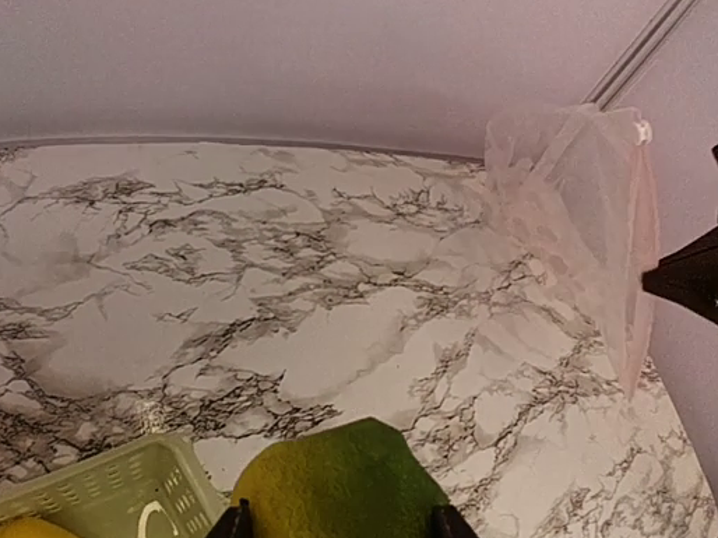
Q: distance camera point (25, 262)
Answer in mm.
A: 324 mm
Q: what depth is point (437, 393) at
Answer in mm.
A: 432 mm
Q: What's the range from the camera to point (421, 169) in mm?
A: 646 mm
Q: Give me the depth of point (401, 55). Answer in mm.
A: 533 mm
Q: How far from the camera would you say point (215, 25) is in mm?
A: 411 mm
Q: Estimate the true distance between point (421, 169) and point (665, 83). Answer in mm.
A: 457 mm
